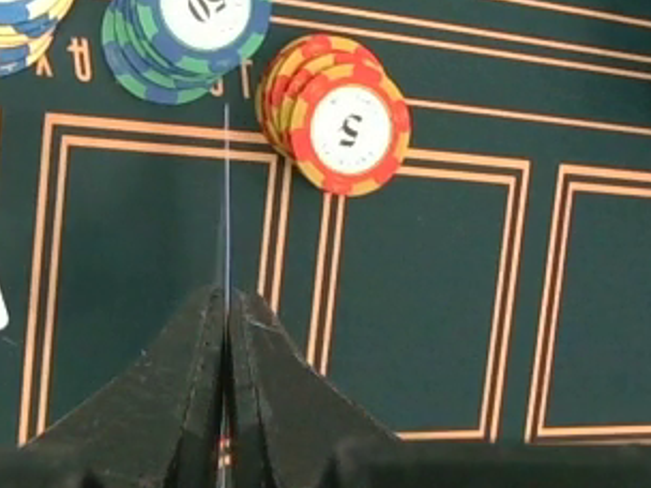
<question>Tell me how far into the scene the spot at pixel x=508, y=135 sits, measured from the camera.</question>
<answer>approximately 30.4cm</answer>
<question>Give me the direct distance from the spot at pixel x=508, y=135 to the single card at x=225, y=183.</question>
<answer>approximately 10.6cm</answer>
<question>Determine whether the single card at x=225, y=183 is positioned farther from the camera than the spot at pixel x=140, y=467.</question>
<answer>yes</answer>
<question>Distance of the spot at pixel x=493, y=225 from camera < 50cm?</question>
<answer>yes</answer>
